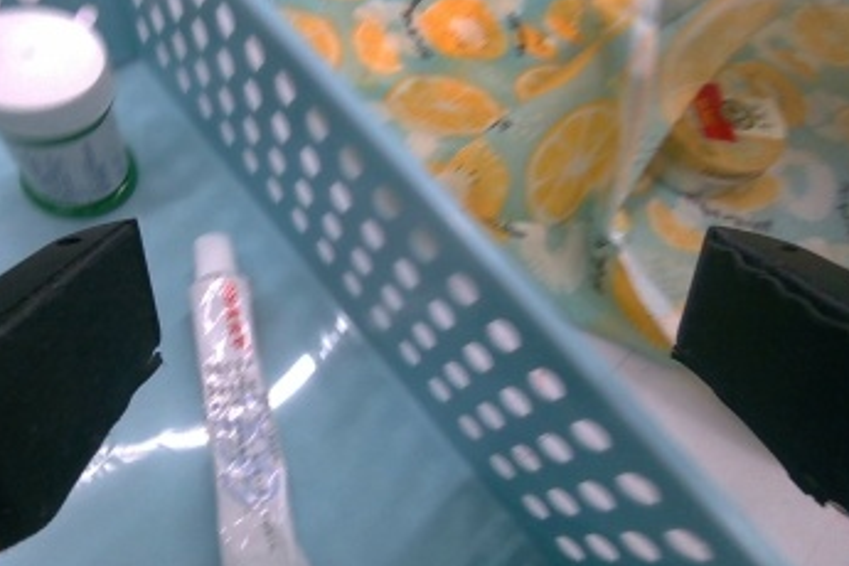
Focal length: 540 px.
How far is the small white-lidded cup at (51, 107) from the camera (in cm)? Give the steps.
True size ≈ 3.6 cm
Opposite edges: (5, 140), (108, 69)
Size in the image = sqrt((108 - 5)^2 + (140 - 69)^2) = 125 px
Depth = focal length * true size / size in the image = 540 * 3.6 / 125 = 15.6 cm
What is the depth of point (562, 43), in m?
0.282
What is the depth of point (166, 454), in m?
0.166
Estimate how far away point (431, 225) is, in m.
0.130
